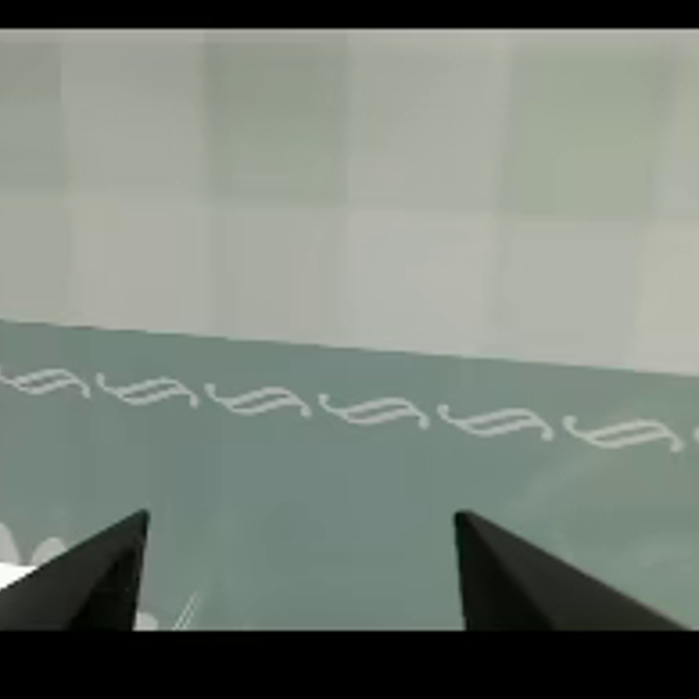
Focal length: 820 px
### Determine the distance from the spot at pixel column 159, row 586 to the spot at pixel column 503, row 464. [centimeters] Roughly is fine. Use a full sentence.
The distance of the spot at pixel column 159, row 586 from the spot at pixel column 503, row 464 is about 13 cm.

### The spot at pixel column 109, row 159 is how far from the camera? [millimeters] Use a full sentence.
Seen from the camera, the spot at pixel column 109, row 159 lies at a depth of 234 mm.

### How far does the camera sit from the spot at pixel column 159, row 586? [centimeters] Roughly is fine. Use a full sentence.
The distance from the camera to the spot at pixel column 159, row 586 is 29 cm.

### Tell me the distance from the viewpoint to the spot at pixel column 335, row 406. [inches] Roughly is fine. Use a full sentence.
The range from the camera to the spot at pixel column 335, row 406 is 10 in.

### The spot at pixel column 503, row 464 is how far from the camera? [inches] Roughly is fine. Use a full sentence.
The z-distance from the camera to the spot at pixel column 503, row 464 is 10 in.

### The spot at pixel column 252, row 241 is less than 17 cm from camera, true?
no

